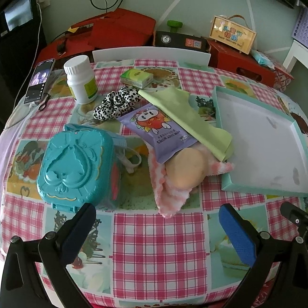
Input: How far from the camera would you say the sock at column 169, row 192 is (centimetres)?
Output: 17.3 cm or so.
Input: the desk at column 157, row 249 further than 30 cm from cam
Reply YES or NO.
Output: NO
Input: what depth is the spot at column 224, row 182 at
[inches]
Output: I'd say 7.4 in.
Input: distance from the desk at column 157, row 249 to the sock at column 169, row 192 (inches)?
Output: About 3.0 in apart.
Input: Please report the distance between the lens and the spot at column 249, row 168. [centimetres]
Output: Roughly 21.2 cm from the viewpoint.
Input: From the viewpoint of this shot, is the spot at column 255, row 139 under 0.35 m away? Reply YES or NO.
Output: YES
